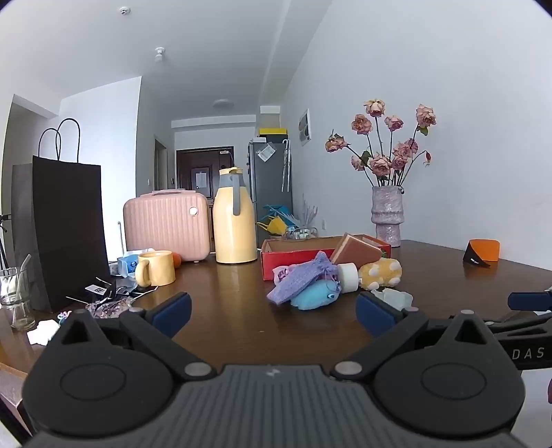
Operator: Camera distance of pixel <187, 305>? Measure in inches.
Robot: about 5.0 inches
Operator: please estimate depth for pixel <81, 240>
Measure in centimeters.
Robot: about 49.0 centimeters
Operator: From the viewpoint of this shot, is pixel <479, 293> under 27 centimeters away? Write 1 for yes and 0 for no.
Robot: 0
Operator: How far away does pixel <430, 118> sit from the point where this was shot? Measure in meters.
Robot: about 0.704 meters
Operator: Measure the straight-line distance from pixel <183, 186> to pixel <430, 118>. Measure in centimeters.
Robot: about 491.3 centimeters
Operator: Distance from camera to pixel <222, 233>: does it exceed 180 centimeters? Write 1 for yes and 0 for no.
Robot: 0
